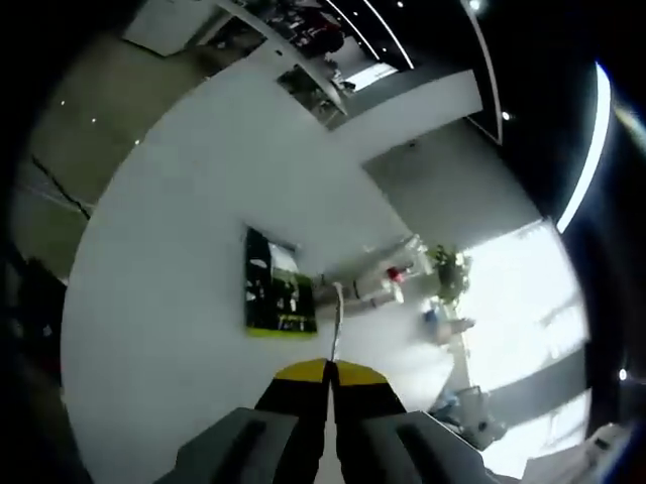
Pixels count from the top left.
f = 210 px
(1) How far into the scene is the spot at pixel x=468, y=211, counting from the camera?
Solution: 223.2 cm
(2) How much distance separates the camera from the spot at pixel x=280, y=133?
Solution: 44.9 cm
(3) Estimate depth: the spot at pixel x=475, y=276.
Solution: 204.2 cm
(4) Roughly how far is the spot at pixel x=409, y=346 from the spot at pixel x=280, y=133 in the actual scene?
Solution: 74.4 cm
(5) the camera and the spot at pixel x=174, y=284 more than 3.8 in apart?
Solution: yep
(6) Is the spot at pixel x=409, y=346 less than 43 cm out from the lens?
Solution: nope
